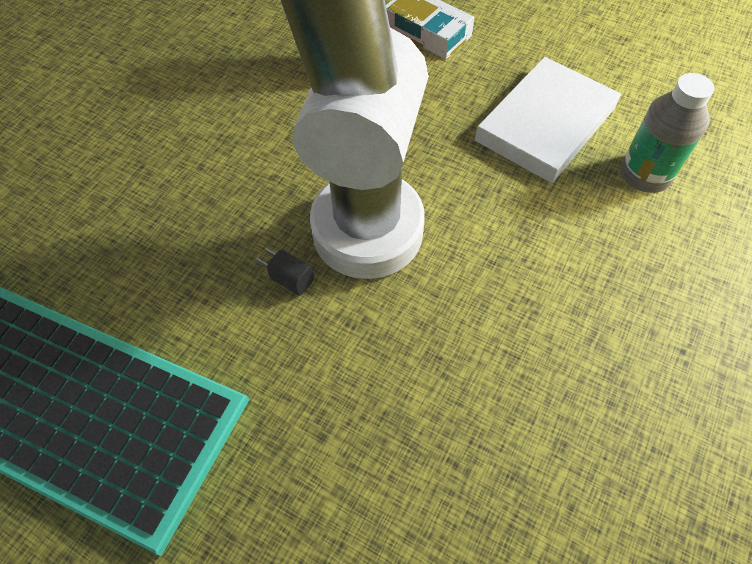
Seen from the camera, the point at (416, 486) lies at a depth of 0.476 meters.
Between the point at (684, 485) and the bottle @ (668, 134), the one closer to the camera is the point at (684, 485).
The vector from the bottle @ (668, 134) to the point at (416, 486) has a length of 0.376 meters.
